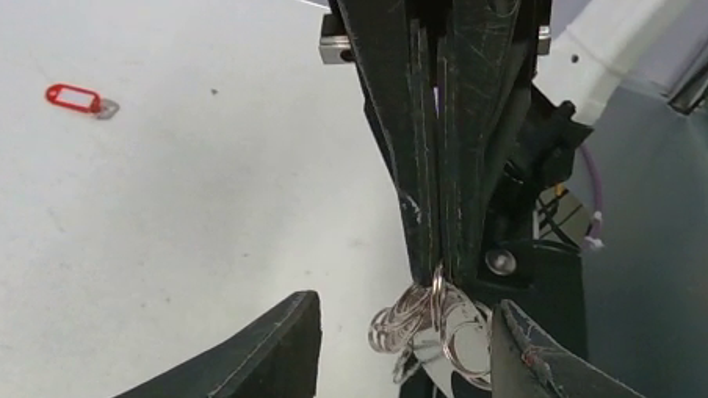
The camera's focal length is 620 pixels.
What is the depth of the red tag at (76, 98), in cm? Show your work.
Physical size: about 5.1 cm
Edges: (46, 91), (101, 104)
Size in the image = sqrt((101 - 46)^2 + (104 - 91)^2) = 57 px
Distance = focal length * physical size / size in the image = 620 * 5.1 / 57 = 55.5 cm
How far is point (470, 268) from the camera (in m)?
0.180
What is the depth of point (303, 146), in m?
0.605
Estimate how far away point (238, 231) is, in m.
0.530
